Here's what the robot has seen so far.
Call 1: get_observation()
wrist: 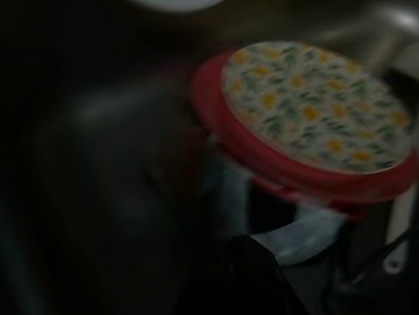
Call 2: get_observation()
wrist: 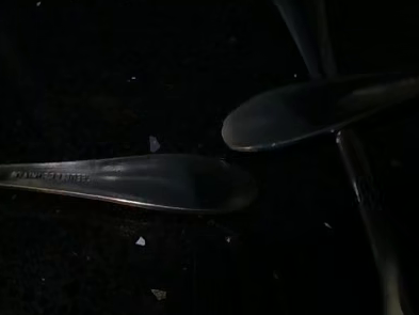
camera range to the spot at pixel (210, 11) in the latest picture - 16 centimetres
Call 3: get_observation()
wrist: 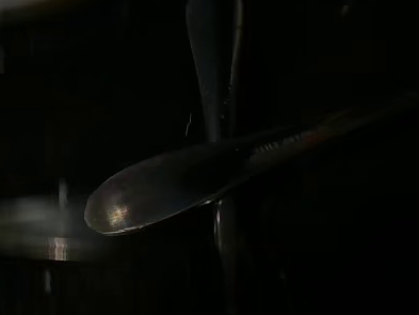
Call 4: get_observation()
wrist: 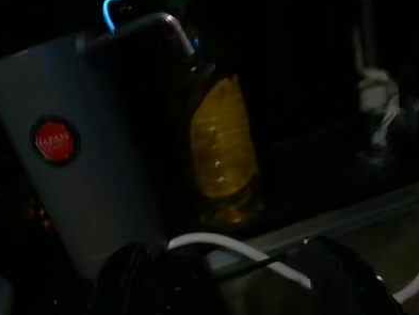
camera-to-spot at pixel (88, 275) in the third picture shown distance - 10 centimetres
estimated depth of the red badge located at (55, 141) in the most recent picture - 37 centimetres
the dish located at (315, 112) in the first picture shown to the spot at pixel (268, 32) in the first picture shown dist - 10 centimetres
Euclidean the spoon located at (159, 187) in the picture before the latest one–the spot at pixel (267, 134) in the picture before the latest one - 3 centimetres
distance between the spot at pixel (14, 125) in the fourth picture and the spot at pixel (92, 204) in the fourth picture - 10 centimetres
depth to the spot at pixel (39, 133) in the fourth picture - 37 centimetres
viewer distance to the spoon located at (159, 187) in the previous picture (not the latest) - 10 centimetres
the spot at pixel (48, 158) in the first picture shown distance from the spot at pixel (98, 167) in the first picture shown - 4 centimetres
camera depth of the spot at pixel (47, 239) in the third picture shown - 10 centimetres
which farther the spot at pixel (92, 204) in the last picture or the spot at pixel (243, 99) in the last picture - the spot at pixel (243, 99) in the last picture
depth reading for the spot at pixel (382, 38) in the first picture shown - 49 centimetres
